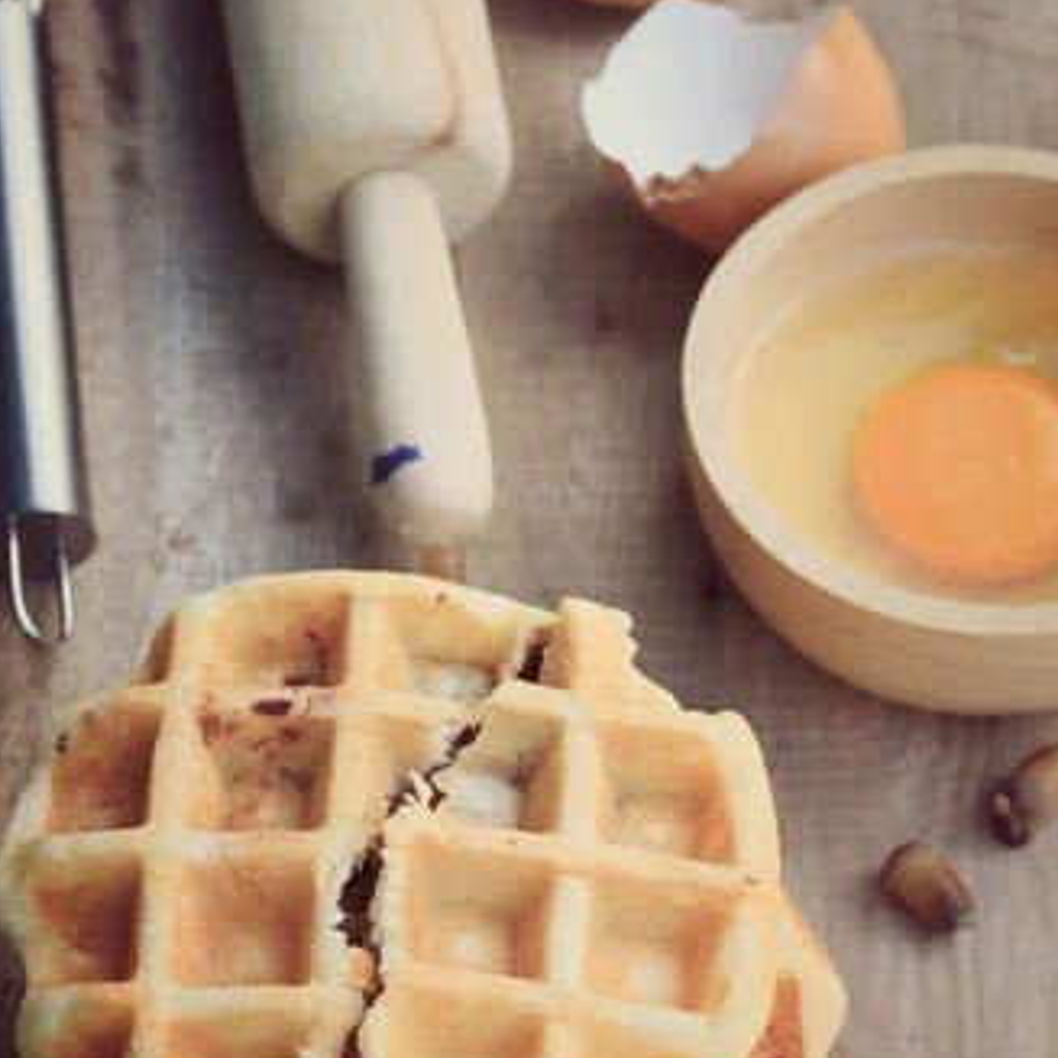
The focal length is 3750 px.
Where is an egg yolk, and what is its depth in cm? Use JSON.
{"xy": [981, 473], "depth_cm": 55.4}
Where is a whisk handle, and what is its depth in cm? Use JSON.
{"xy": [17, 299], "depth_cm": 56.4}
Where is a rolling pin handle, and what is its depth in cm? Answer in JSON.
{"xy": [415, 370], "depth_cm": 55.2}
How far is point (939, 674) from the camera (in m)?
0.54
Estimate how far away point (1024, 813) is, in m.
0.55
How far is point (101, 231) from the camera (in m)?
0.60
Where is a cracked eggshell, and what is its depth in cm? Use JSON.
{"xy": [736, 111], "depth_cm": 57.7}
